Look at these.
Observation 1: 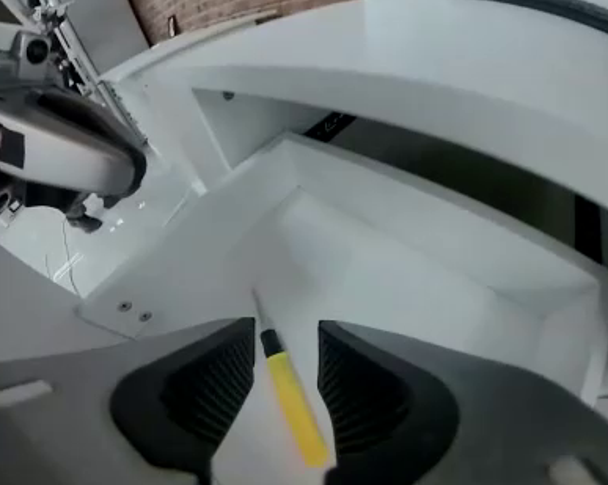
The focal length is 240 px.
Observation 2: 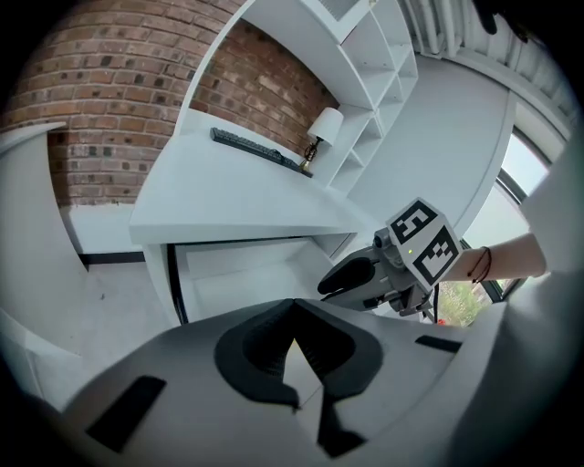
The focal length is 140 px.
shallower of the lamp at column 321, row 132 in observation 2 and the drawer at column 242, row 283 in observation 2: the drawer
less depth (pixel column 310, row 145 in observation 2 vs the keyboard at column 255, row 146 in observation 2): the keyboard at column 255, row 146 in observation 2
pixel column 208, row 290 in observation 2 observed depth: 22.1 centimeters
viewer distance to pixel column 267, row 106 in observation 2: 52.3 centimeters
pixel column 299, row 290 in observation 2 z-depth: 34.3 centimeters
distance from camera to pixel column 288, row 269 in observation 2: 38.3 centimeters
